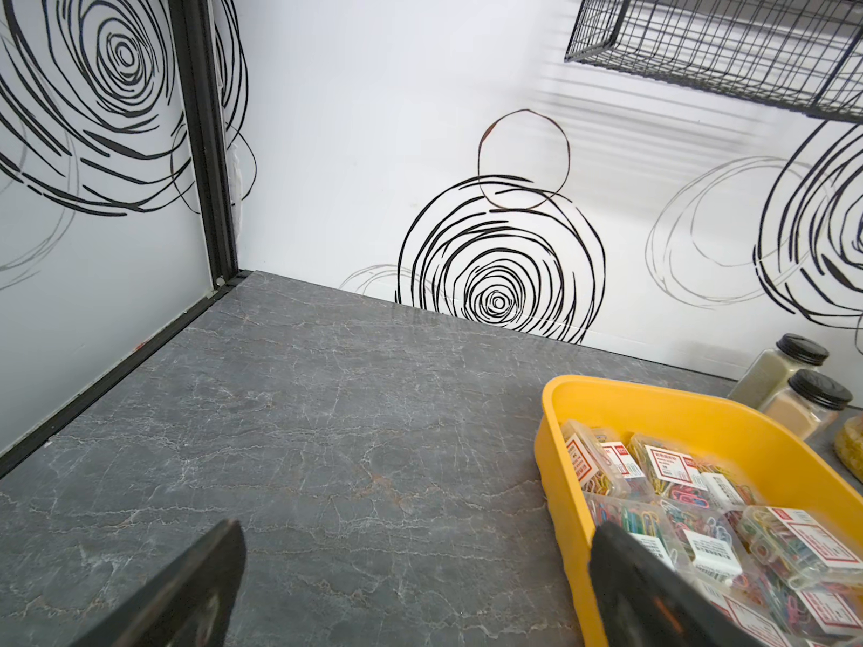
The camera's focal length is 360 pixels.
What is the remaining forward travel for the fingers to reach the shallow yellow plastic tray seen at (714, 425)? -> 0.221m
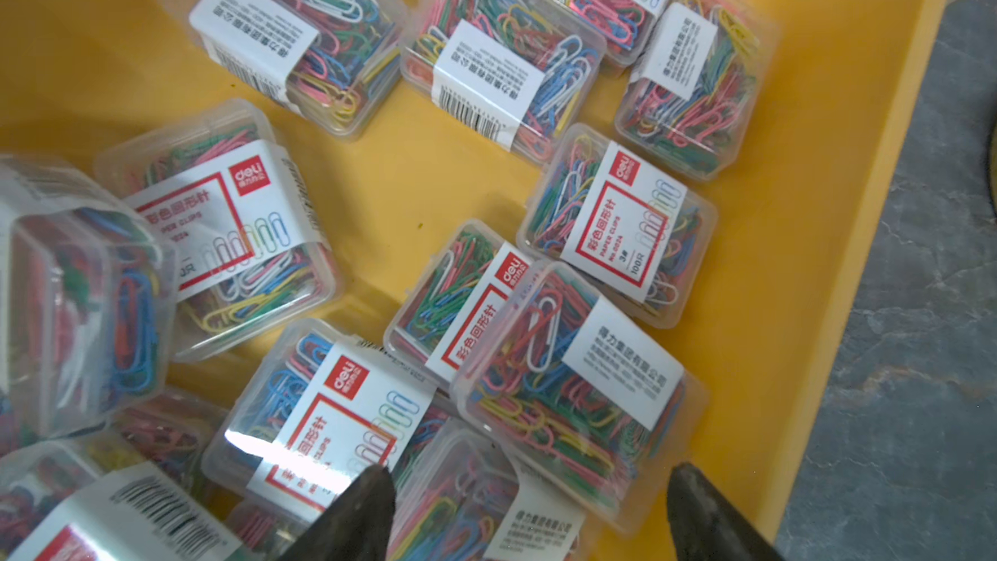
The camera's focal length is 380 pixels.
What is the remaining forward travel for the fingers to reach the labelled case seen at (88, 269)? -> 0.020m
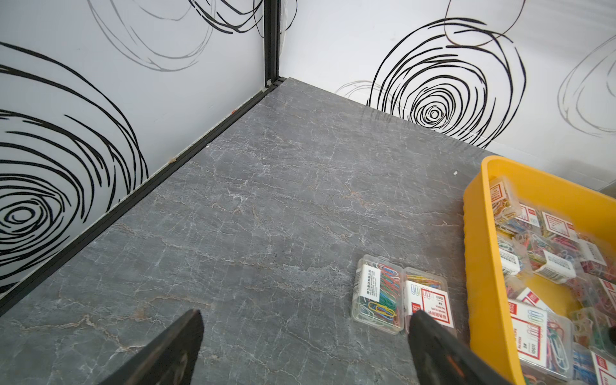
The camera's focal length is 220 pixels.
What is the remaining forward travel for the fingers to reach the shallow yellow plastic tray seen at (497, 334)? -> 0.055m
